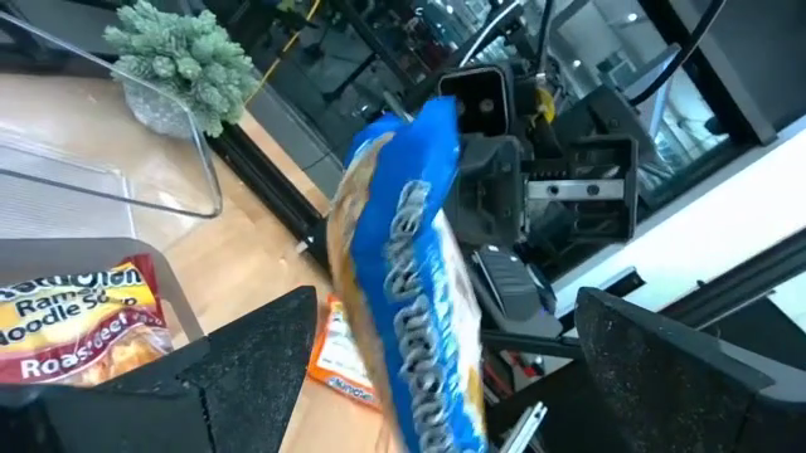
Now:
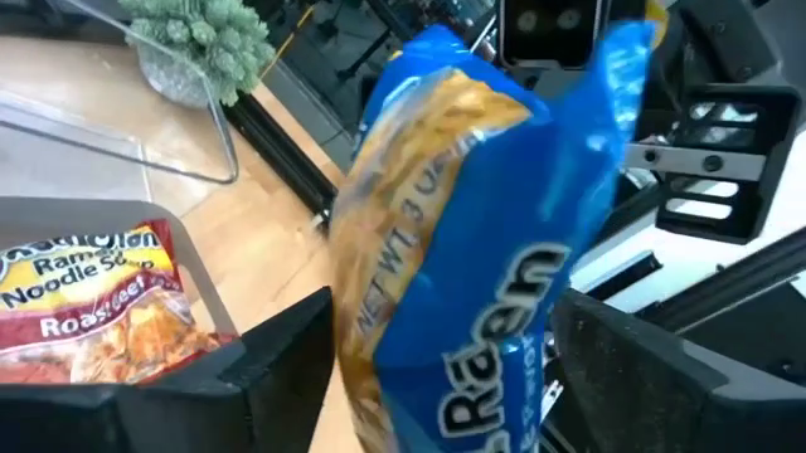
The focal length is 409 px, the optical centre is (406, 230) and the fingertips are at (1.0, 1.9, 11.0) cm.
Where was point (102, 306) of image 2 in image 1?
[84, 345]
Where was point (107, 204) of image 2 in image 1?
[91, 242]
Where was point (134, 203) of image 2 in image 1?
[117, 240]
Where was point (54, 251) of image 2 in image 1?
[37, 291]
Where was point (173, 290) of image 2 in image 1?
[155, 325]
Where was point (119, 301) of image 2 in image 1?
[101, 339]
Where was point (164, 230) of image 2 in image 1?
[147, 266]
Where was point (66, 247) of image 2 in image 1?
[49, 287]
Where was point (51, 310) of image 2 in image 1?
[31, 351]
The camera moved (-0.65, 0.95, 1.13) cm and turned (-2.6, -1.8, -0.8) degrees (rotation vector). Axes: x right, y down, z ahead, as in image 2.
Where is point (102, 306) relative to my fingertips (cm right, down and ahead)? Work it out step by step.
In image 1: (84, 345)
Lens distortion: small
Corrected for the turn = (84, 345) rotated by (2.6, 1.8, 0.8) degrees = (106, 319)
Parallax in y = 319 - 306 = 13 px
Pixels from centre = 319 - 230 = 89 px
Depth = (focal length * move down - pixels from centre * move ahead) / parallax = (409 * 0.95 - 89 * 1.13) / 13 = (388.55 - 100.57) / 13 = 287.98 / 13 = 22.2 cm
Right of the camera ~ -16.8 cm
Down from the camera ~ 4.2 cm
From the fingertips = (right, down, depth) - fingertips = (-16.8, 4.2, 22.2) - (1.0, 1.9, 11.0) = (-17.8, 2.3, 11.2) cm
Between the fingers? no
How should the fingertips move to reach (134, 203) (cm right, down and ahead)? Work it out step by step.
In image 1: (117, 240)
Lens distortion: small
Corrected for the turn = (117, 240) rotated by (2.6, 1.8, 0.8) degrees = (136, 218)
Parallax in y = 218 - 203 = 15 px
Pixels from centre = 218 - 230 = -12 px
Depth = (focal length * move down - pixels from centre * move ahead) / parallax = (409 * 0.95 - (-12) * 1.13) / 15 = (388.55 - (-13.56)) / 15 = 402.11 / 15 = 26.8 cm
Right of the camera ~ -18.1 cm
Down from the camera ~ -1.8 cm
From the fingertips = (right, down, depth) - fingertips = (-18.1, -1.8, 26.8) - (1.0, 1.9, 11.0) = (-19.1, -3.7, 15.8) cm
Between the fingers? no
